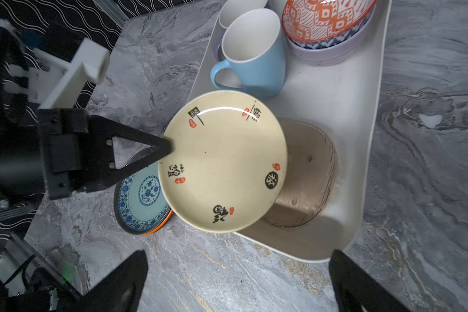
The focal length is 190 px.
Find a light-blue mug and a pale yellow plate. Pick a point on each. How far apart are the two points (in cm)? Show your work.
Light-blue mug: at (253, 39), depth: about 28.6 cm
Pale yellow plate: at (222, 172), depth: about 22.3 cm
Difference in the image plane: about 19.1 cm
Depth difference = 28.6 - 22.3 = 6.3 cm
Total distance = sqrt(difference in the image plane^2 + depth difference^2) = sqrt(19.1^2 + 6.3^2) = 20.1 cm
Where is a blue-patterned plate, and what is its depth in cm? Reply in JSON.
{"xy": [142, 209], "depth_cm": 35.5}
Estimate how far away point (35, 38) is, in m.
0.16
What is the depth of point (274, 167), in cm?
20.2
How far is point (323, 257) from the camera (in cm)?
16.9
